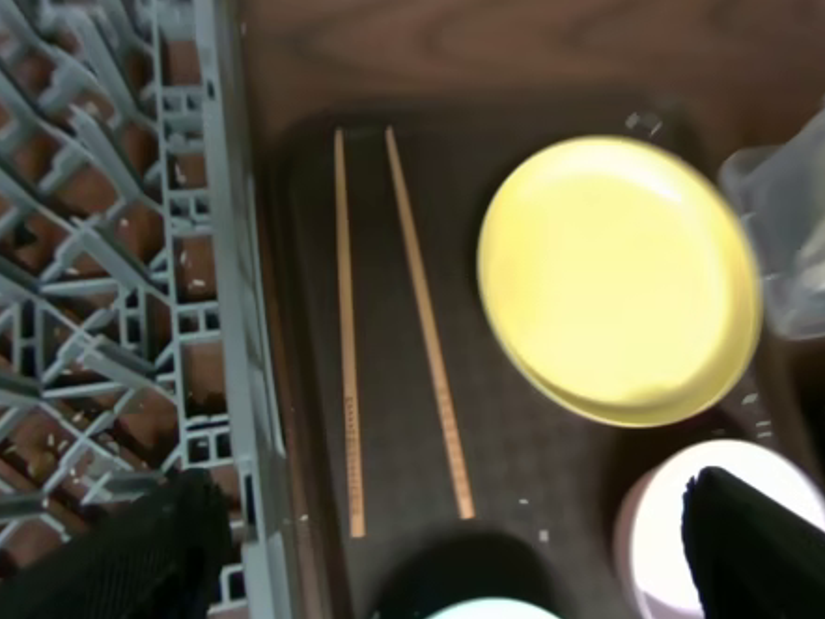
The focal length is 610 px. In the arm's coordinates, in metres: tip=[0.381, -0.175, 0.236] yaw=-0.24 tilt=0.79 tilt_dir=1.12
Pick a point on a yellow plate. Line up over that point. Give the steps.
Yellow plate: pixel (618, 275)
Going straight down, the gripper lands at: (350, 487)
Gap right in the picture ~ 0.163 m
Gap up in the picture ~ 0.132 m
Picture right, in the arm's axes = (cos(yaw), sin(yaw)) = (cos(-0.24), sin(-0.24)) = (0.971, -0.238)
Picture up, in the arm's axes = (-sin(yaw), cos(yaw)) = (0.238, 0.971)
Move = gap right * picture right + gap up * picture up = 0.163 * (0.971, -0.238) + 0.132 * (0.238, 0.971) = (0.190, 0.089) m
Target = tip + move = (0.381, -0.175) + (0.190, 0.089) = (0.571, -0.086) m
Distance to move = sqrt(0.190**2 + 0.089**2) = 0.210 m
Already lined up (within 0.02 m)? 0.210 >= 0.02, so no
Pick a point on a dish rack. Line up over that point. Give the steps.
Dish rack: pixel (51, 157)
Going straight down, the gripper lands at: (350, 487)
Gap right in the picture ~ -0.175 m
Gap up in the picture ~ 0.172 m
Picture right, in the arm's axes = (cos(yaw), sin(yaw)) = (cos(-0.24), sin(-0.24)) = (0.971, -0.238)
Picture up, in the arm's axes = (-sin(yaw), cos(yaw)) = (0.238, 0.971)
Move = gap right * picture right + gap up * picture up = -0.175 * (0.971, -0.238) + 0.172 * (0.238, 0.971) = (-0.129, 0.209) m
Target = tip + move = (0.381, -0.175) + (-0.129, 0.209) = (0.252, 0.034) m
Distance to move = sqrt((-0.129)**2 + 0.209**2) = 0.246 m
Already lined up (within 0.02 m)? 0.246 >= 0.02, so no
